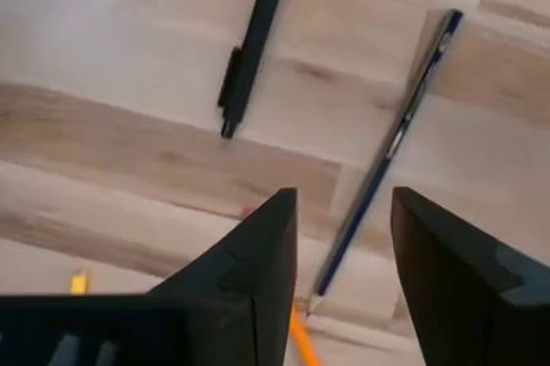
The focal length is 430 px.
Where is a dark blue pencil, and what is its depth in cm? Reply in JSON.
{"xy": [450, 24], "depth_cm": 19.9}
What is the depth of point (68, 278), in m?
0.235
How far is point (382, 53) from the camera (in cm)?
20.4
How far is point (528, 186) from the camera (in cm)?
21.7
